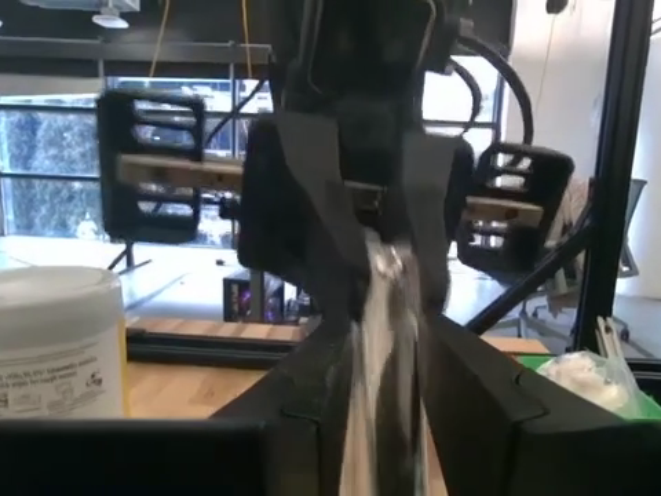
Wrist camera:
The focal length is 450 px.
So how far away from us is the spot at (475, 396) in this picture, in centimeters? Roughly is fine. 7 centimeters
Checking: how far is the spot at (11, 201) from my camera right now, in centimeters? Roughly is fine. 479 centimeters
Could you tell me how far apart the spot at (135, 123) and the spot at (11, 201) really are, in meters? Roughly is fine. 5.68 meters
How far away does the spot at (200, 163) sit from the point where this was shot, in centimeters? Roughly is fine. 17 centimeters
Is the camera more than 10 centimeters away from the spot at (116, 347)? yes
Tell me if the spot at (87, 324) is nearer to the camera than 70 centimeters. yes
